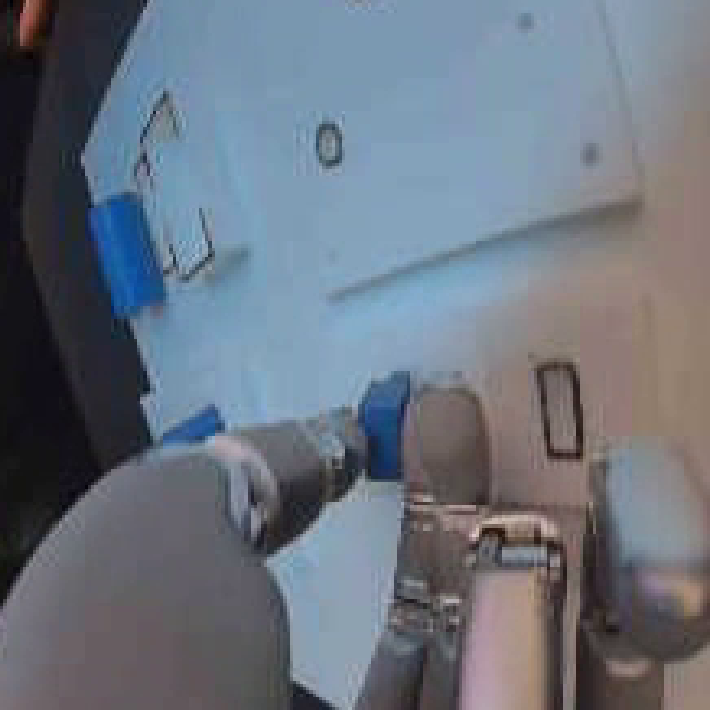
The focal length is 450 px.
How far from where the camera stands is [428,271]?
14.1cm

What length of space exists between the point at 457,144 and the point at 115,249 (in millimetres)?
206

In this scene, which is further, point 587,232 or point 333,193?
point 333,193

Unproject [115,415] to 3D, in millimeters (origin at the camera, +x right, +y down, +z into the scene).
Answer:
(-249, 40, 421)

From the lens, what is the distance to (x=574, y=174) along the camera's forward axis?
0.10 meters

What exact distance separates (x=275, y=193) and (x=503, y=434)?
0.11m

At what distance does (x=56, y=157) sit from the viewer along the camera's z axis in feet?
1.19

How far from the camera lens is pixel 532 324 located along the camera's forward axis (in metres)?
0.12

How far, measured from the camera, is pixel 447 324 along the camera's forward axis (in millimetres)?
138

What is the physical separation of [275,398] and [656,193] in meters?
0.17

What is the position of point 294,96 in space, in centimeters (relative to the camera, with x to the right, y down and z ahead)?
(-2.0, -7.6, 15.4)

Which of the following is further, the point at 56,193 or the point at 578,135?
the point at 56,193

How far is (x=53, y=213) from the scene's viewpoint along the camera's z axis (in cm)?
40.8

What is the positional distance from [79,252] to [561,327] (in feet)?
1.36

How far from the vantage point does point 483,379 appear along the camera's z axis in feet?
0.43

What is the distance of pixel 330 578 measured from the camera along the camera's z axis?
22.5 cm

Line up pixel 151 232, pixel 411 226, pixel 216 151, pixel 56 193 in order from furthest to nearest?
pixel 56 193 > pixel 151 232 > pixel 216 151 > pixel 411 226

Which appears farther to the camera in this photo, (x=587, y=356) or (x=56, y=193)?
(x=56, y=193)

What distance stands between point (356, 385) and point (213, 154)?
0.339ft

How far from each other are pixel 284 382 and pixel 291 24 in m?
0.12

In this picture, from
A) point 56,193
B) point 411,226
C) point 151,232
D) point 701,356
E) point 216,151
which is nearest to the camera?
point 701,356

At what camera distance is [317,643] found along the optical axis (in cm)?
25.9

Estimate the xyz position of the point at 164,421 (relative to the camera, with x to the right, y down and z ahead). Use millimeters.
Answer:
(-139, 35, 305)
